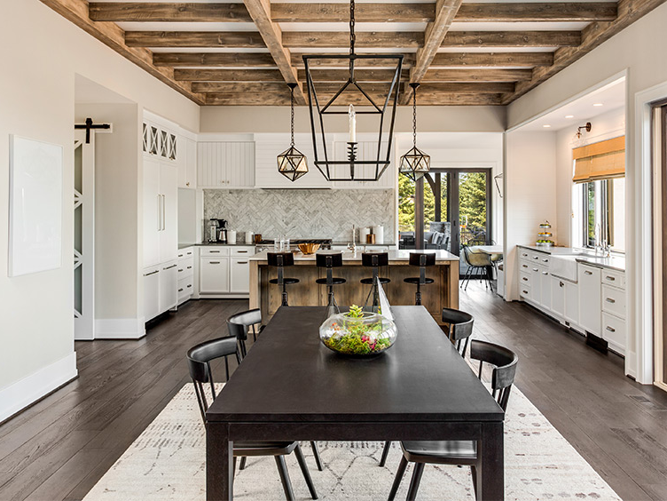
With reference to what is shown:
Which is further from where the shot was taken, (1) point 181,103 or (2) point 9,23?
(1) point 181,103

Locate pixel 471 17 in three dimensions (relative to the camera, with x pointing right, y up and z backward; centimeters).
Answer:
(119, 201, -400)

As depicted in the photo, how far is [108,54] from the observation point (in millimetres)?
4778

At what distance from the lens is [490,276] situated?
9.66m

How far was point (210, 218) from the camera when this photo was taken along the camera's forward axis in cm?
828

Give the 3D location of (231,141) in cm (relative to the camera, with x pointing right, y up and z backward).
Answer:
(-166, 179, -783)

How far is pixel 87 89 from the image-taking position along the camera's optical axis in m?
4.77

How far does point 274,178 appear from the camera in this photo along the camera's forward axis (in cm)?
776

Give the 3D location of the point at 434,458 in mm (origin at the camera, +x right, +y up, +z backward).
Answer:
(400, -824, -1840)

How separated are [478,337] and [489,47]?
10.1ft

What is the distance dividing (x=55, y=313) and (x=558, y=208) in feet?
22.3

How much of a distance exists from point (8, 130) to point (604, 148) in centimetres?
618

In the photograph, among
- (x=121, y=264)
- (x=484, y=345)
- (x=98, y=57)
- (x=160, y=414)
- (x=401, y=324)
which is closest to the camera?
(x=484, y=345)

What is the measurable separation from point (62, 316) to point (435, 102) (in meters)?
5.63

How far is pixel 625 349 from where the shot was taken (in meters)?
3.99

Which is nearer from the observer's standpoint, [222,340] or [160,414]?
[222,340]

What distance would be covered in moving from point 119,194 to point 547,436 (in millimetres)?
4866

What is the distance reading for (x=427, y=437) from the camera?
1.52 meters

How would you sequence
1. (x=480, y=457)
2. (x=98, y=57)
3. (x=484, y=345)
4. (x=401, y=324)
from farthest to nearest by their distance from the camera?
(x=98, y=57) > (x=401, y=324) > (x=484, y=345) > (x=480, y=457)

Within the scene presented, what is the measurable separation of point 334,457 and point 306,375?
1.00m

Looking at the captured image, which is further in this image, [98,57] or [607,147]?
[607,147]

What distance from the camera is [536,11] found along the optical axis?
3958mm

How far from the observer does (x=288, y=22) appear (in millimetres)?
4186
